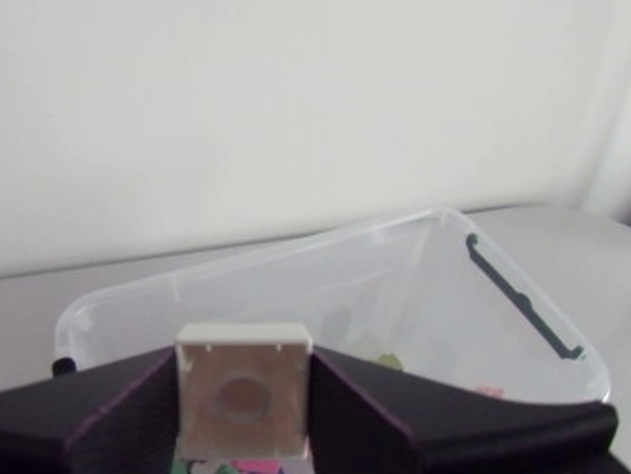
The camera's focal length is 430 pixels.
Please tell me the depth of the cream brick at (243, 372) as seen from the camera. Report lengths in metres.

0.097m.

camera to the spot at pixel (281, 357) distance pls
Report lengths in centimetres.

9.8cm.

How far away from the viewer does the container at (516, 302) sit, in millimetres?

277mm.

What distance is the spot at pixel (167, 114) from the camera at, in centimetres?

39.4cm.

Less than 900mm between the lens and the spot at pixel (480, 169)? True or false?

True.

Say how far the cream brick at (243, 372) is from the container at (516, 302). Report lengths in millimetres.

241mm.

